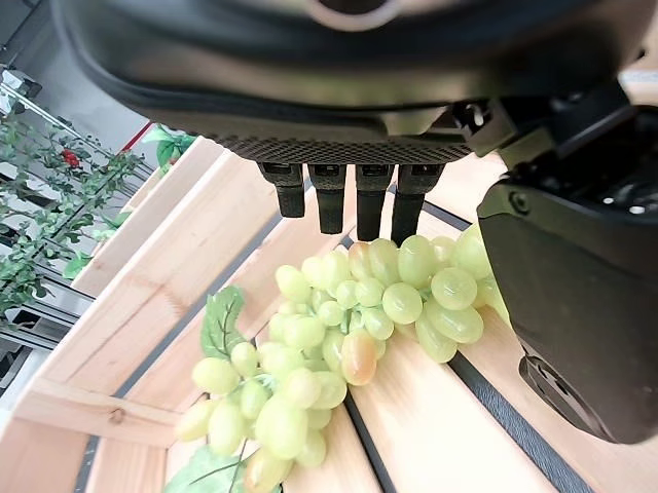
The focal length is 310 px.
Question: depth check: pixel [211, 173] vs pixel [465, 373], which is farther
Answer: Pixel [211, 173] is the more distant one.

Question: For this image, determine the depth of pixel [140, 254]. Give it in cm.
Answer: Somewhere near 26.6 centimeters.

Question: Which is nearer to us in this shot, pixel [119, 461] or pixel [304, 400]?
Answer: That would be pixel [304, 400].

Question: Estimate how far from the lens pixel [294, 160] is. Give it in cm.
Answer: Pixel [294, 160] sits about 8.7 centimeters away.

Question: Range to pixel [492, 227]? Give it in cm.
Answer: Maybe 7.2 centimeters.

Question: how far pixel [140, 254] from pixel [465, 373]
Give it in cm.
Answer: Looks like 26.8 centimeters.

